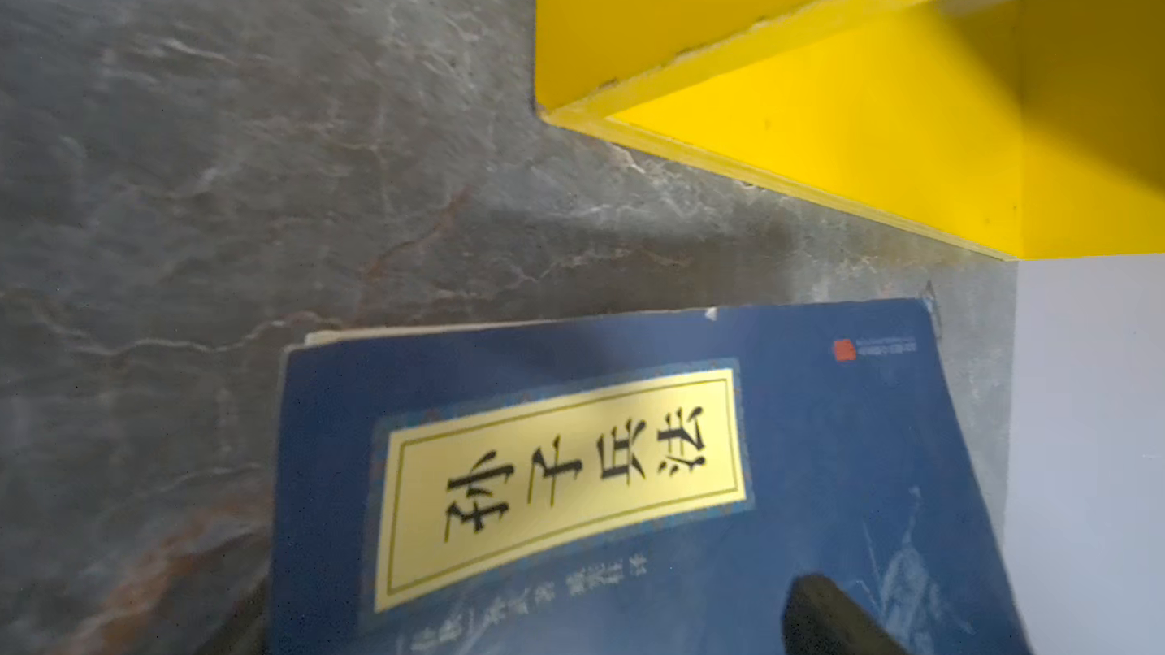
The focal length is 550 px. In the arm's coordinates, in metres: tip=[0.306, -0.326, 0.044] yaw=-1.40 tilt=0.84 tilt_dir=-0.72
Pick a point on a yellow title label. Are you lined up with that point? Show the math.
Yellow title label: pixel (588, 496)
Spot straight below the gripper: (518, 608)
Error right in the image ≈ 0.019 m
Error up in the image ≈ 0.015 m
Image right, in the arm's axes = (cos(yaw), sin(yaw)) = (cos(-1.40), sin(-1.40)) = (0.170, -0.985)
Image up, in the arm's axes = (-sin(yaw), cos(yaw)) = (0.985, 0.170)
Move = error right * image right + error up * image up = 0.019 * (0.170, -0.985) + 0.015 * (0.985, 0.170) = (0.018, -0.016) m
New position = tip + move = (0.306, -0.326) + (0.018, -0.016) = (0.324, -0.342) m
Length of the move = sqrt(0.018^2 + (-0.016)^2) = 0.024 m
Lined up (within 0.02 m)? 0.024 >= 0.02, so no
